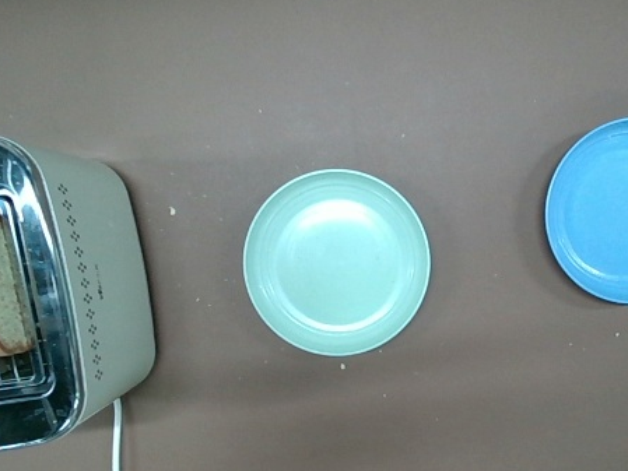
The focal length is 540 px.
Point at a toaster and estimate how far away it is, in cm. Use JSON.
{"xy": [63, 204], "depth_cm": 43.7}
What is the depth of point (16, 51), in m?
0.566
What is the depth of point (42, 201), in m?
0.416
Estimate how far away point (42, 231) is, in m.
0.415
